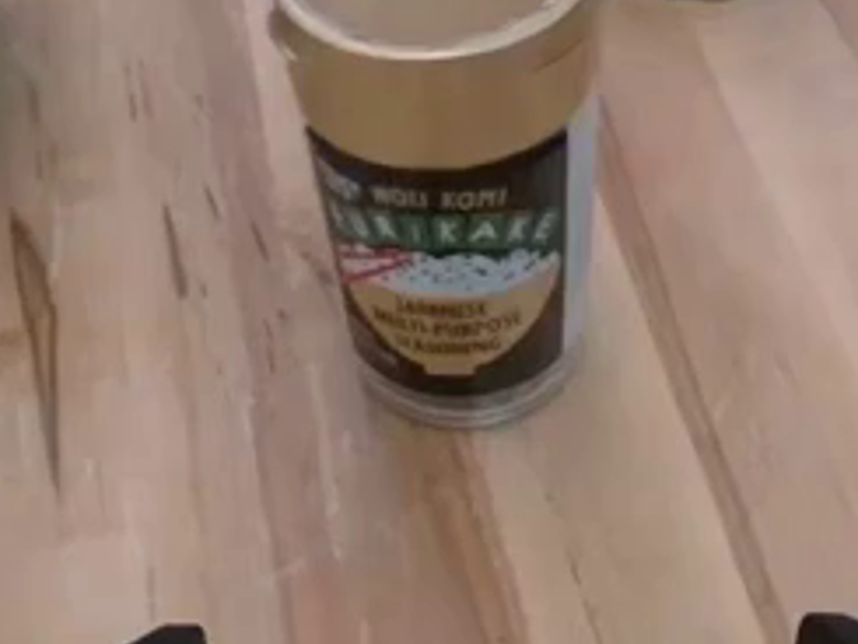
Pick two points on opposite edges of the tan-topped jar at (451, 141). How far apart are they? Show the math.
Real size ≈ 5.3 cm
Opposite edges: (313, 141), (593, 141)
Size in the image = 593 − 313 = 280 px
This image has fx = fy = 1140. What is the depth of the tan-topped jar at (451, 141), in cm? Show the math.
Distance = focal length × real size ÷ size in the image = 1140 × 5.3 ÷ 280 = 21.6 cm
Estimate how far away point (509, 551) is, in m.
0.260
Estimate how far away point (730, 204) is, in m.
0.308
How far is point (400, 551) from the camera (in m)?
0.262
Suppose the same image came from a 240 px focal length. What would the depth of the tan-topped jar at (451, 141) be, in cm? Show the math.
Distance = focal length × real size ÷ size in the image = 240 × 5.3 ÷ 280 = 4.5 cm
